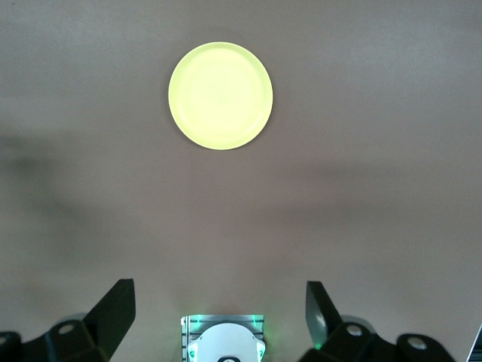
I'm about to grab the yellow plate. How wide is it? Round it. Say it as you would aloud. Eighteen centimetres
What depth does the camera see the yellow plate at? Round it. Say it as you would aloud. Fifty-two centimetres
